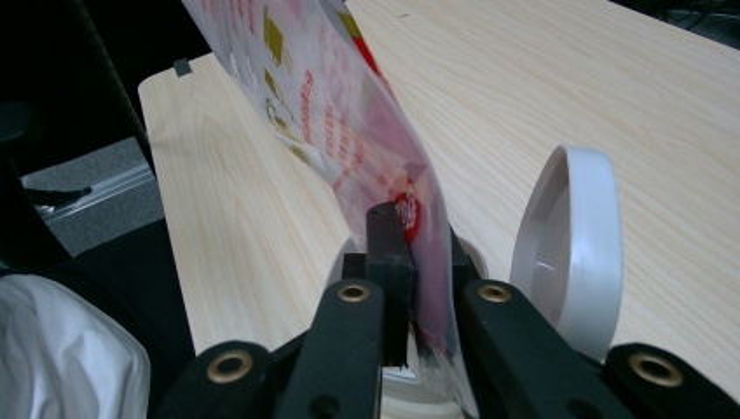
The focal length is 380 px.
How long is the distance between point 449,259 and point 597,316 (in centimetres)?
4.6

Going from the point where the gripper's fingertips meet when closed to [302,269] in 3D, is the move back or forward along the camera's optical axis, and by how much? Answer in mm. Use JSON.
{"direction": "forward", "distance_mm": 197}

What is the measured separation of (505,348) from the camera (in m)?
0.057

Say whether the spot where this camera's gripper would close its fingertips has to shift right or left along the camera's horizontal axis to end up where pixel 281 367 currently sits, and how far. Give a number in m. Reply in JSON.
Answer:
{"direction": "left", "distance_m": 0.023}

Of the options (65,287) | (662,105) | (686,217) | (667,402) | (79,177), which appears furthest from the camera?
(79,177)

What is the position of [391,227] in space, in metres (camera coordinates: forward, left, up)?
(0.092, -0.005, -0.005)

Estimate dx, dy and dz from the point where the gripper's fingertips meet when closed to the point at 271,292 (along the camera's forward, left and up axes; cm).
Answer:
(18.8, 8.7, -5.9)

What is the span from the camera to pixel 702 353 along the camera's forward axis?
9.17 inches

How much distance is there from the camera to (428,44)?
487mm

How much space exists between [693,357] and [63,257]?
680 mm

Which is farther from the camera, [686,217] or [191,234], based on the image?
[191,234]

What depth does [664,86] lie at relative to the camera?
0.381 m

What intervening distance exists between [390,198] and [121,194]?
56.75 inches

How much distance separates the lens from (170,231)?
0.354 metres

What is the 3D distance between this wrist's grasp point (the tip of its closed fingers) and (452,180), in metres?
0.243

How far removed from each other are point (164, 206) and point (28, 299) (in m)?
0.141

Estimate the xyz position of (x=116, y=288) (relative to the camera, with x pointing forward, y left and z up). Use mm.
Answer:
(405, 273, -86)

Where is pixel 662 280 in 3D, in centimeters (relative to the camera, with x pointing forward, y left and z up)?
(26.4, -20.5, -5.0)

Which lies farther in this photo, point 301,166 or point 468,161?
point 301,166

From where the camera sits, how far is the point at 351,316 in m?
0.064

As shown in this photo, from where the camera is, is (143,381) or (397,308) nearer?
(397,308)

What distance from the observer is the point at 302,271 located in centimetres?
30.8

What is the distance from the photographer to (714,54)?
0.399 meters

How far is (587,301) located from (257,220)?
0.982 feet

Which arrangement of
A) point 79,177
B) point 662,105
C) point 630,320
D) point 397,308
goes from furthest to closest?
point 79,177 → point 662,105 → point 630,320 → point 397,308

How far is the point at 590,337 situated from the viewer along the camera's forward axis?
0.092m

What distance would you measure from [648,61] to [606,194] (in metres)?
0.417
